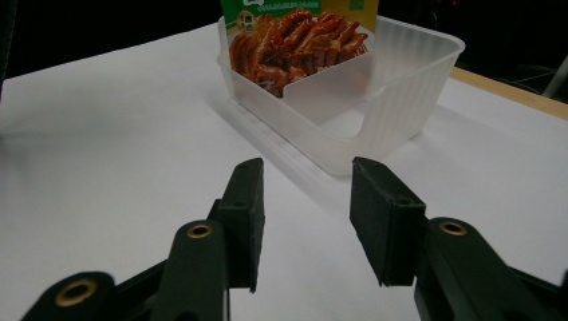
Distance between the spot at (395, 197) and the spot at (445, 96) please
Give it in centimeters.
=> 34 centimeters
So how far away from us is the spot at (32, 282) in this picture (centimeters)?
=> 20 centimeters
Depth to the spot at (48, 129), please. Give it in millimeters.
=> 341 millimeters
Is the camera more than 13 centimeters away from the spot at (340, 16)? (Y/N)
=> Y
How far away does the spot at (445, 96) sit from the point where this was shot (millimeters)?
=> 352 millimeters
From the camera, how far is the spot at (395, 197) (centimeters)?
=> 7 centimeters
